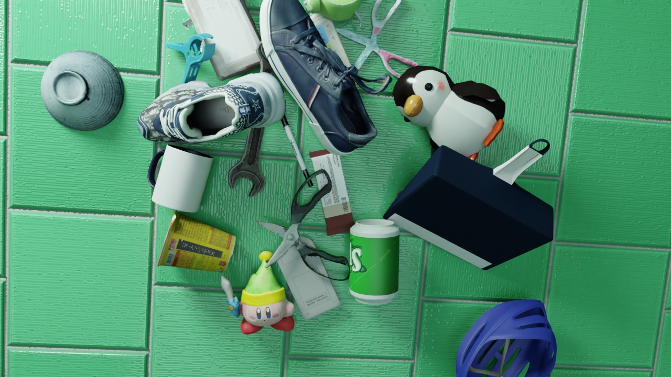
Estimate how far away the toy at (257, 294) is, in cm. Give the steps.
Edge pixels: (259, 253), (291, 330)
Real size ≈ 15.0 cm
Size in pixels = √((291 - 259)² + (330 - 253)²) = 83 px
Focal length ≈ 480 px
Depth = focal length × real size / size in pixels = 480 × 15.0 / 83 = 86.7 cm
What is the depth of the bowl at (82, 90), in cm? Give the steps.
Edge pixels: (40, 90), (124, 90)
Real size ≈ 13.8 cm
Size in pixels = 124 - 40 = 84 px
Depth = focal length × real size / size in pixels = 480 × 13.8 / 84 = 78.9 cm
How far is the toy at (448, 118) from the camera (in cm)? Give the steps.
Edge pixels: (392, 91), (502, 128)
Real size ≈ 20.1 cm
Size in pixels = √((502 - 392)² + (128 - 91)²) = 116 px
Depth = focal length × real size / size in pixels = 480 × 20.1 / 116 = 83.2 cm
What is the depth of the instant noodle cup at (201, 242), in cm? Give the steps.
Edge pixels: (165, 238), (229, 260)
Real size ≈ 11.8 cm
Size in pixels = √((229 - 165)² + (260 - 238)²) = 68 px
Depth = focal length × real size / size in pixels = 480 × 11.8 / 68 = 83.3 cm
